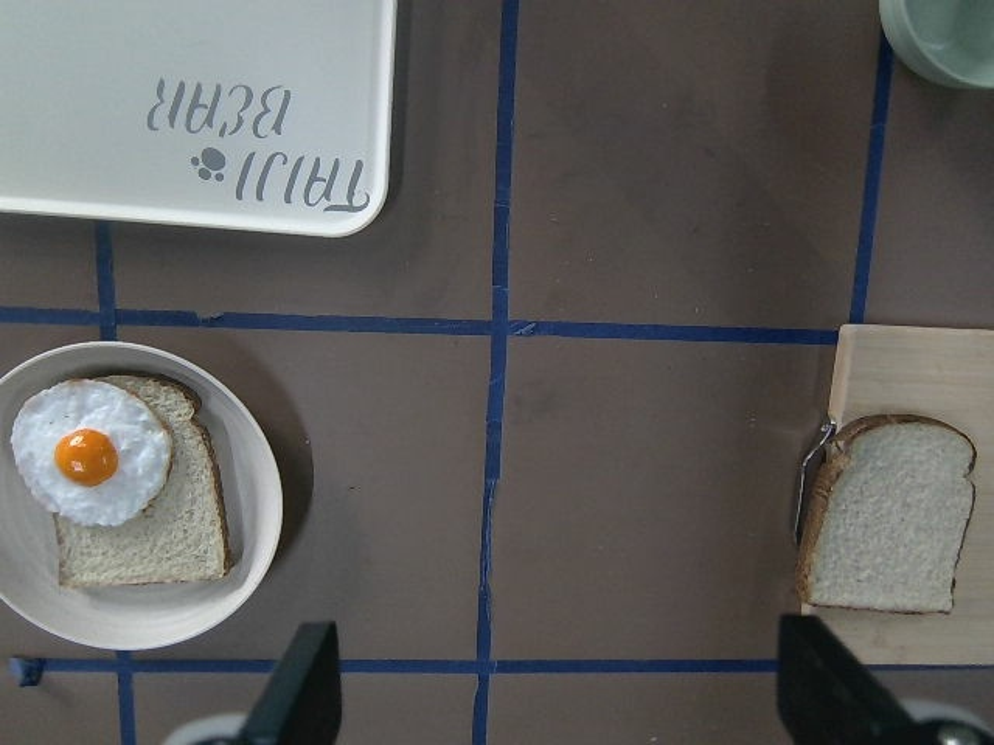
Prompt: Given the gripper's current pointing direction, how far ahead of the fingertips is the bread at x=892, y=495?
Response: 30.5 cm

Prompt: how far ahead of the gripper tips is the fried egg along its axis
Response: 26.7 cm

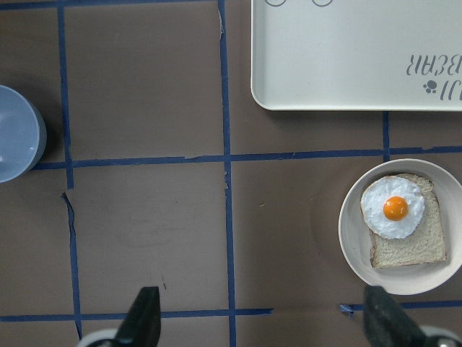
Prompt: Given the gripper's current pointing direction, how far ahead of the fingertips is the fried egg?
Response: 31.6 cm

Prompt: how far ahead of the gripper tips is the bread along its axis
Response: 32.6 cm

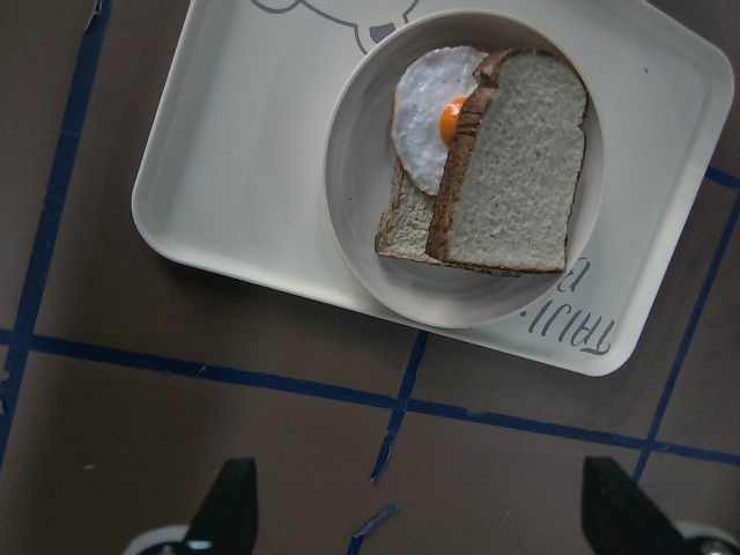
Prompt: Given the gripper's current pointing direction, how far ahead of the fingertips is the bread at x=512, y=168?
Response: 15.7 cm

Prompt: how far ahead of the gripper tips is the fried egg along its axis
Response: 17.3 cm

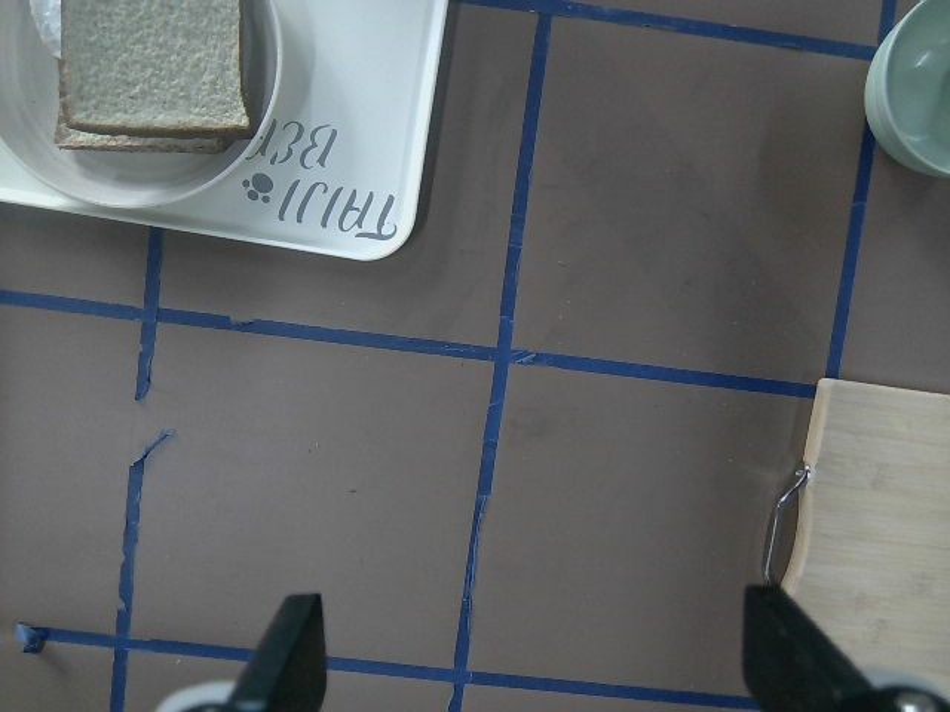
Prompt: Given the gripper's current pointing direction, how far ahead of the fingertips is the bread at x=150, y=66?
Response: 27.6 cm

